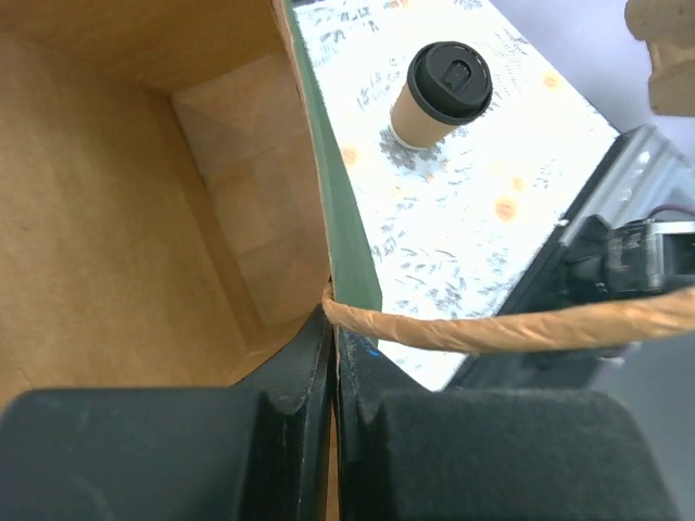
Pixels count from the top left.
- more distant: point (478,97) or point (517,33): Point (517,33)
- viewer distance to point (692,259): 14.8 inches
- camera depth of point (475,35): 22.2 inches
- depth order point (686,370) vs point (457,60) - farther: Point (686,370)
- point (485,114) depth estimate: 21.3 inches
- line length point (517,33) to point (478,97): 10.5 inches
